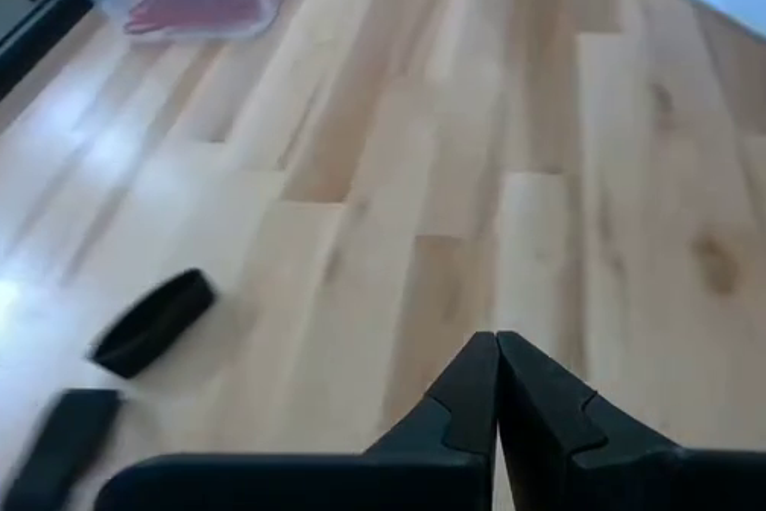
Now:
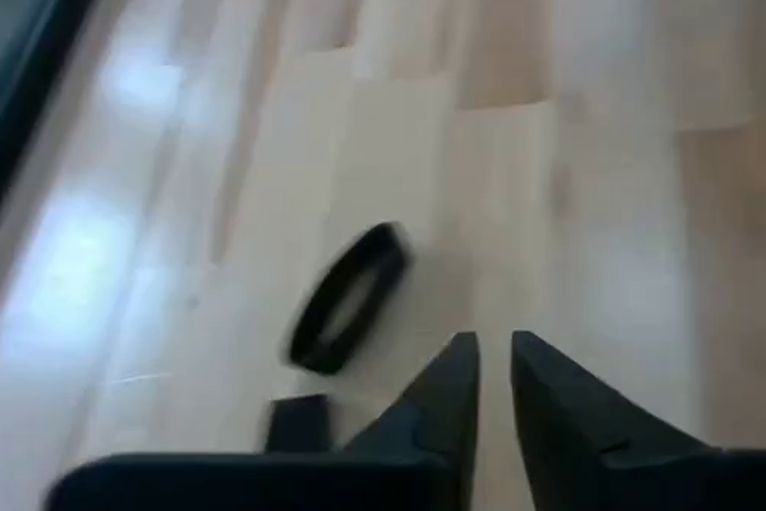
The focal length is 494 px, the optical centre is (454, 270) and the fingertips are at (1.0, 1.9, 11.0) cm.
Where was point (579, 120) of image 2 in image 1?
[361, 220]
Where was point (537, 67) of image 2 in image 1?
[347, 178]
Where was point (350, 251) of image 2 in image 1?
[167, 285]
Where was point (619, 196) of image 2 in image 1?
[369, 276]
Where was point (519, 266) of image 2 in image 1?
[289, 314]
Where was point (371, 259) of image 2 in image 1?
[179, 292]
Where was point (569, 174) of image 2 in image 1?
[342, 257]
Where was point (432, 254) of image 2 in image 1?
[230, 298]
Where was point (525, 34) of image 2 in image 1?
[345, 155]
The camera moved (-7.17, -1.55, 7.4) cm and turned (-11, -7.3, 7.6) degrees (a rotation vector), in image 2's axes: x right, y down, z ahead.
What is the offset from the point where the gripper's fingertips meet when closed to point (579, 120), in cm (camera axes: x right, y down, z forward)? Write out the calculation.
Same point in image 1: (361, 220)
Lens distortion: small
Corrected for the turn = (361, 220) rotated by (11, 7.3, -7.6) degrees = (411, 132)
Disparity in x = 411 - 579 = -168 px
Pixels from centre = 411 - 454 = -43 px
Depth = (focal length · move right - pixels from centre · move ahead) / disparity = (494 · (-7.17) - (-43) · 7.4) / (-168) = (-3541.98 - (-318.2)) / (-168) = -3223.78 / (-168) = 19.2 cm
Right of the camera = (x - centre x) · depth / focal length = (579 - 454) · 19.2 / 494 = 4.9 cm
Down from the camera = (y - centre y) · depth / focal length = (120 - 270) · 19.2 / 494 = -5.8 cm
From the fingertips = (right, down, depth) - fingertips = (4.9, -5.8, 19.2) - (1.0, 1.9, 11.0) = (3.9, -7.7, 8.2) cm
Between the fingers? no
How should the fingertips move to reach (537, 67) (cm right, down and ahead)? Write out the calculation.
Same point in image 1: (347, 178)
Lens distortion: small
Corrected for the turn = (347, 178) rotated by (11, 7.3, -7.6) degrees = (390, 90)
Disparity in x = 390 - 537 = -147 px
Pixels from centre = 390 - 454 = -64 px
Depth = (focal length · move right - pixels from centre · move ahead) / disparity = (494 · (-7.17) - (-64) · 7.4) / (-147) = (-3541.98 - (-473.6)) / (-147) = -3068.38 / (-147) = 20.9 cm
Right of the camera = (x - centre x) · depth / focal length = (537 - 454) · 20.9 / 494 = 3.5 cm
Down from the camera = (y - centre y) · depth / focal length = (67 - 270) · 20.9 / 494 = -8.6 cm
From the fingertips = (right, down, depth) - fingertips = (3.5, -8.6, 20.9) - (1.0, 1.9, 11.0) = (2.5, -10.5, 9.9) cm
Between the fingers? no
